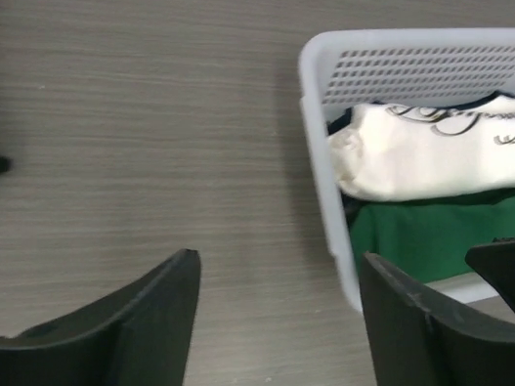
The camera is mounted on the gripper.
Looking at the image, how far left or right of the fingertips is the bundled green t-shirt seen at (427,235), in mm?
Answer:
Right: 128mm
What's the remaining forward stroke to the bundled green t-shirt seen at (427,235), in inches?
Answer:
4.8in
